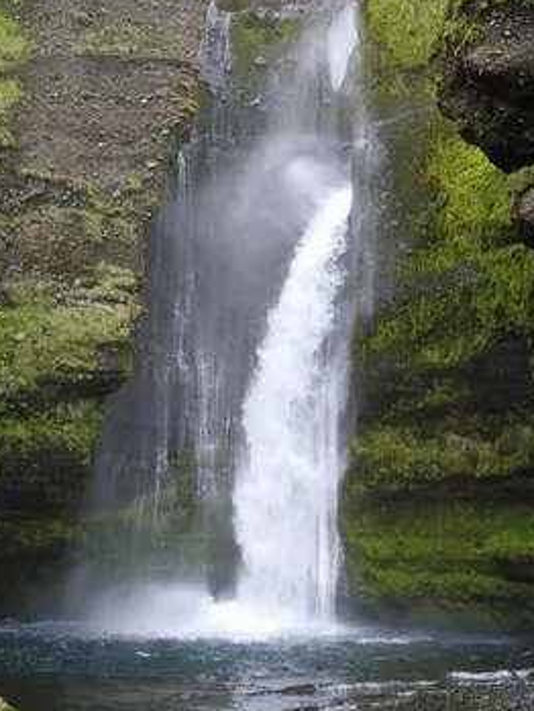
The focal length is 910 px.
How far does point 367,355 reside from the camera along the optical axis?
18721 mm

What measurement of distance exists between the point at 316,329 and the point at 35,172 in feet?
22.6

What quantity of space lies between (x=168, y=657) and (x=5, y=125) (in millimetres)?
11388

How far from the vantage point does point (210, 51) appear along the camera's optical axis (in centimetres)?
2382

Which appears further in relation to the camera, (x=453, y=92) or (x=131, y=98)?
(x=131, y=98)

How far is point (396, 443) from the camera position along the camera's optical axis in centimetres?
1825

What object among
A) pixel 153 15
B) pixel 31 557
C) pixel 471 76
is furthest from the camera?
pixel 153 15

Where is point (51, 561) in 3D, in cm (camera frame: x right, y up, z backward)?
(-429, -408, -1846)

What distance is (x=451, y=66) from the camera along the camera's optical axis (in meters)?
14.1

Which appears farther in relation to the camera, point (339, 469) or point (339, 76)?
point (339, 76)

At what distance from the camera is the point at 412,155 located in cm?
2006

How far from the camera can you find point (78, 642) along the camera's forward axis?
1684cm

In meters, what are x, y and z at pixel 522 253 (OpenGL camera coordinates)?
(4.73, 1.89, -16.91)

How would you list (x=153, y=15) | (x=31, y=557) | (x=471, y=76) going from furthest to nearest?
(x=153, y=15) > (x=31, y=557) > (x=471, y=76)

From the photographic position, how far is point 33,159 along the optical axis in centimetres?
1915

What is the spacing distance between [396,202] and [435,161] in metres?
1.20

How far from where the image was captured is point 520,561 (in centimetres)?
1685

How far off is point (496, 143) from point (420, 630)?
372 inches

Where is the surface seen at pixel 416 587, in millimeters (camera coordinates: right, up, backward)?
(2894, -4473, -18094)

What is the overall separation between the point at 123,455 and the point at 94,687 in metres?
6.96

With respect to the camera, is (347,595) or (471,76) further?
(347,595)

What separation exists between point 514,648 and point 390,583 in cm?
270

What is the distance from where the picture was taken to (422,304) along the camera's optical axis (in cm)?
1812
